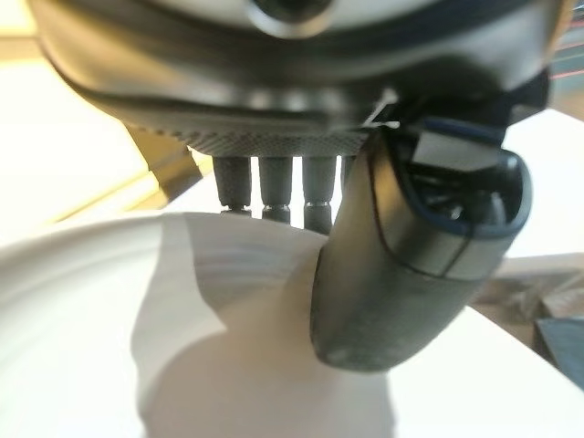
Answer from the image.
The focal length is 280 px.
(1) What's the range from the camera to point column 325, row 345?
Solution: 6.8 centimetres.
(2) From this vantage point, how far off is point column 98, row 224?
Solution: 6.0 centimetres.
(3) In the actual world, point column 215, row 393 is how far from point column 330, row 346?
Solution: 3.5 centimetres.
